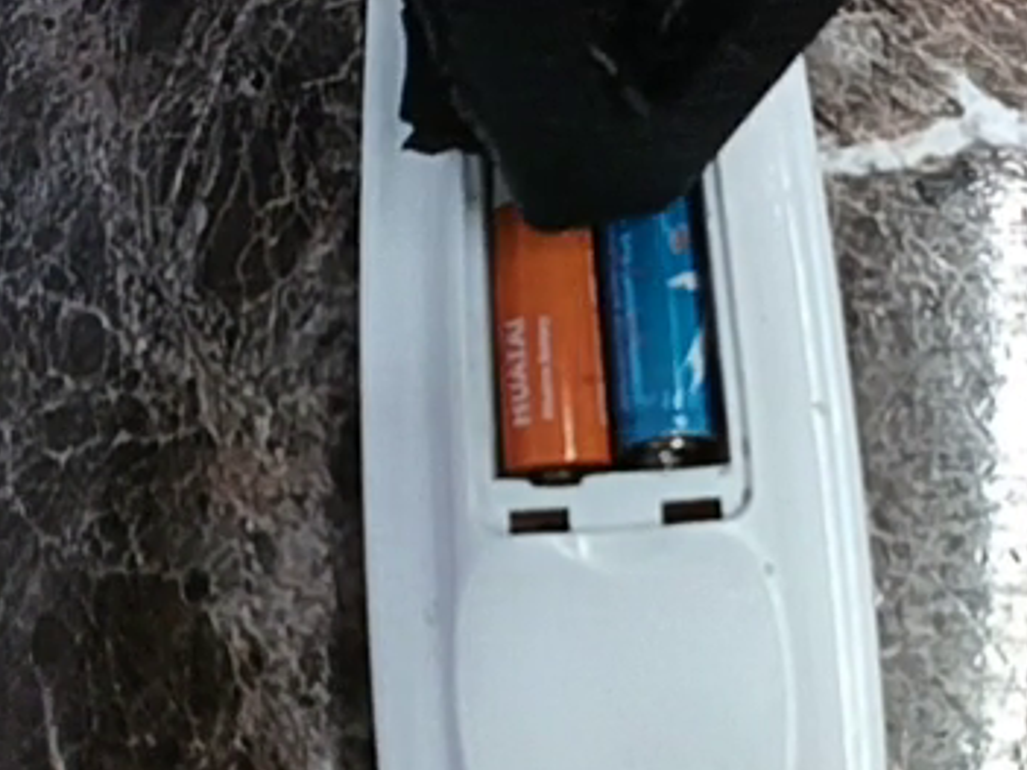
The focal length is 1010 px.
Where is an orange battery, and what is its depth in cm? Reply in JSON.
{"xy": [545, 291], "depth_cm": 9.5}
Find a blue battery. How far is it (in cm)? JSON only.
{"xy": [662, 382], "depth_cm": 9.3}
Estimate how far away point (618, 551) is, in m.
0.086
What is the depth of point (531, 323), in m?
0.094
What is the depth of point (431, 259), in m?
0.096
